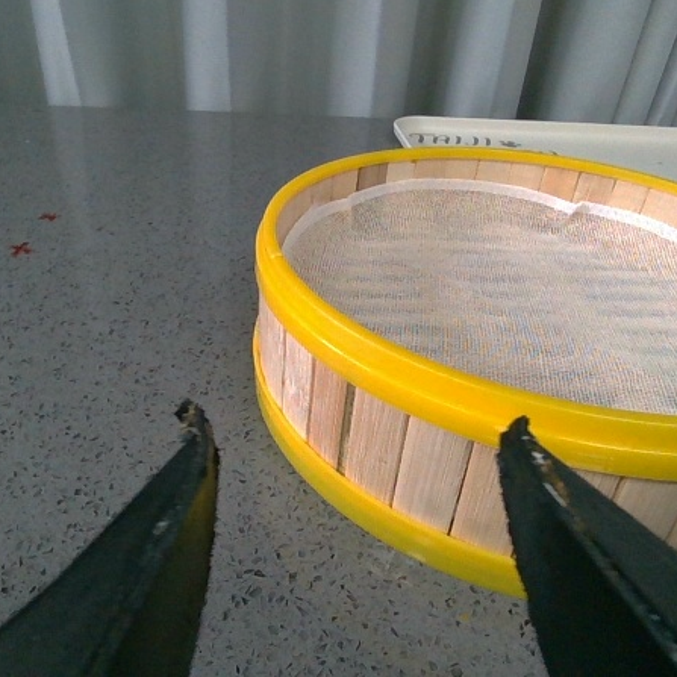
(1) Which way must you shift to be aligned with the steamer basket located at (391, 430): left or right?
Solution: Right.
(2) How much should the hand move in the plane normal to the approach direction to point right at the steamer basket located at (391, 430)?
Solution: 0.7 inches right; 1.6 inches down.
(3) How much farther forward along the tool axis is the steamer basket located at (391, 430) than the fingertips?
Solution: 2.1 inches.
